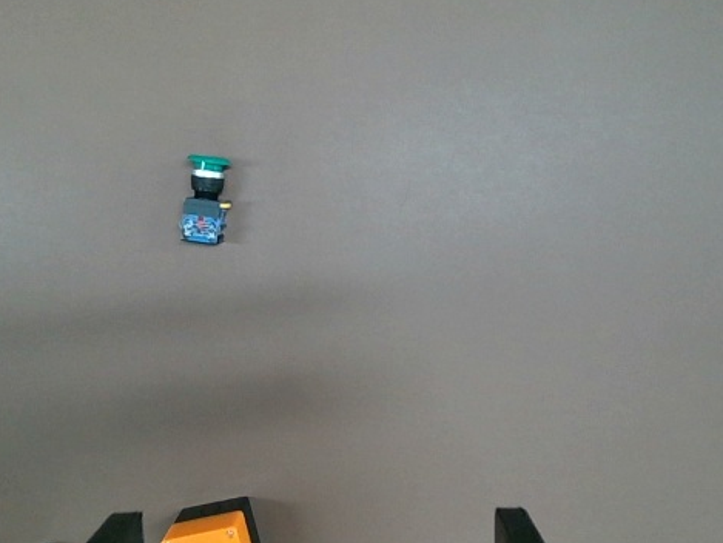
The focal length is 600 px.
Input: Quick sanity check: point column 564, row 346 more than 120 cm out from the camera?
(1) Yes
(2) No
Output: (2)
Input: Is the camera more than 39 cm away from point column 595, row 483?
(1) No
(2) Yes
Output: (2)
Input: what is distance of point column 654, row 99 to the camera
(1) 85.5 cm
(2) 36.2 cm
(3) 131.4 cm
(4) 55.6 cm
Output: (4)
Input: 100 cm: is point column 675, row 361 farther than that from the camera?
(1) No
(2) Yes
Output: (1)
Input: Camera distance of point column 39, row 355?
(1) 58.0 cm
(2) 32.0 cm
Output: (1)
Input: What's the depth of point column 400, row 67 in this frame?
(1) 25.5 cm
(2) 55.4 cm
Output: (2)
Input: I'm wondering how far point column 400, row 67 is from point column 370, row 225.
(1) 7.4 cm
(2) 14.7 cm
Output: (2)
